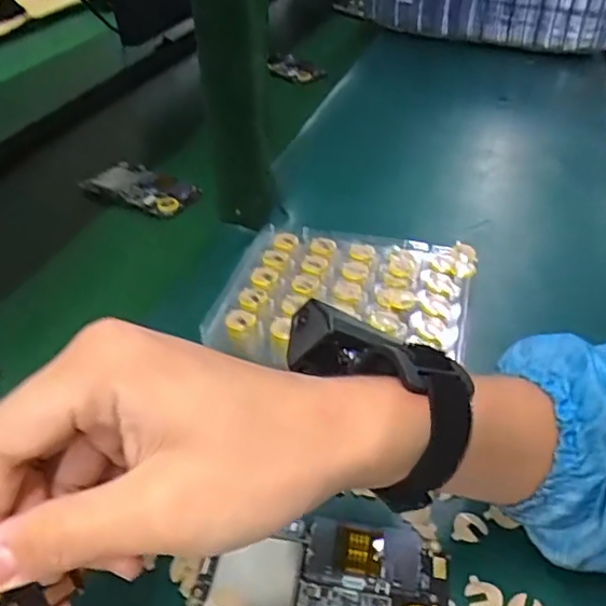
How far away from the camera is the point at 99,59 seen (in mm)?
1040

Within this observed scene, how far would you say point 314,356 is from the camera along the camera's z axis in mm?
282

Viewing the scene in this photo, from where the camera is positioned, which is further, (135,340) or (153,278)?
(153,278)

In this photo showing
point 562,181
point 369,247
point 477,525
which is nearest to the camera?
point 477,525

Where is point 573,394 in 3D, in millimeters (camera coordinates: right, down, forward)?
(118, 40, 266)

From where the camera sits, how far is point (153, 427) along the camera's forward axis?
0.19 metres

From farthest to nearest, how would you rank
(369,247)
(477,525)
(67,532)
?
(369,247) → (477,525) → (67,532)

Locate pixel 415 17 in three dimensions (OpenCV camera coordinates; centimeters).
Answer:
(17.6, -44.5, 94.8)

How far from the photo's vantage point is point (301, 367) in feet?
0.94

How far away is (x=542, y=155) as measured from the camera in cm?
71.7

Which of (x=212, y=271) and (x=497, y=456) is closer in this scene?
(x=497, y=456)

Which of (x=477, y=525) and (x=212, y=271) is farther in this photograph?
(x=212, y=271)

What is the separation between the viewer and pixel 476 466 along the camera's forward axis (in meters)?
0.28

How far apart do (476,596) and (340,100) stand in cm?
65.8

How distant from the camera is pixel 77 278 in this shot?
1.962 feet

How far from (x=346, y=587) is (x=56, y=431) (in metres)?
0.18

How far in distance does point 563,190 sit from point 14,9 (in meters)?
1.06

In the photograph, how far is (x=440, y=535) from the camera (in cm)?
32.6

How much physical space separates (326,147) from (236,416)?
69.5 cm

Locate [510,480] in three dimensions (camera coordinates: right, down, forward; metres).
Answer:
(0.095, 0.081, 0.279)

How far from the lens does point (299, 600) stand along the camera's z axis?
0.30 metres

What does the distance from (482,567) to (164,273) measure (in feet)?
1.24

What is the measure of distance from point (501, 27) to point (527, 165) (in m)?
0.36
